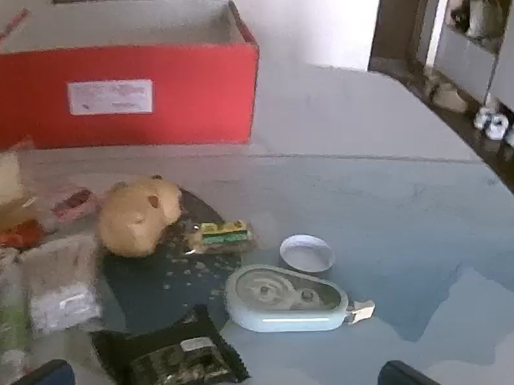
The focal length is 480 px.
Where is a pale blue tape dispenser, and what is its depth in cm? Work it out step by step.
Location: (287, 297)
Opposite edges: (226, 298), (348, 298)
Apparent span = 348 - 226 = 122 px
Physical span ≈ 8.2 cm
Depth = focal length * physical span / apparent span = 480 * 8.2 / 122 = 32.3 cm
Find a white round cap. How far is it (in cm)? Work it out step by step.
Location: (306, 254)
Opposite edges: (279, 245), (334, 262)
Apparent span = sqrt((334 - 279)^2 + (262 - 245)^2) = 58 px
Physical span ≈ 4.2 cm
Depth = focal length * physical span / apparent span = 480 * 4.2 / 58 = 34.8 cm
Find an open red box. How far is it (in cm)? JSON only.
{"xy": [118, 97], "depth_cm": 43.6}
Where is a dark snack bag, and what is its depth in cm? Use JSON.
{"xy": [170, 366], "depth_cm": 25.1}
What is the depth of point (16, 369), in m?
0.252
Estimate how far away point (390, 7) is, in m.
2.816
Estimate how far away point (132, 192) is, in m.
0.334
